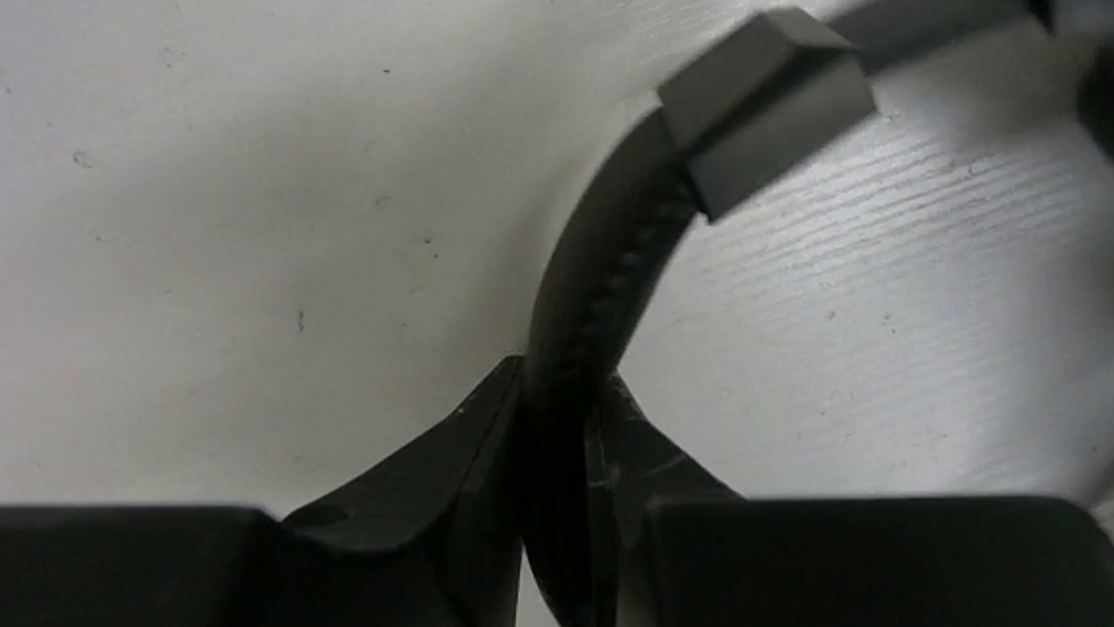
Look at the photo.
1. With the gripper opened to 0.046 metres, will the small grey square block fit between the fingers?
Yes
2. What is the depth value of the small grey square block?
0.094 metres
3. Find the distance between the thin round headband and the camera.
0.109 metres
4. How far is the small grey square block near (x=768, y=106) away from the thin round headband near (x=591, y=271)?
0.034 metres
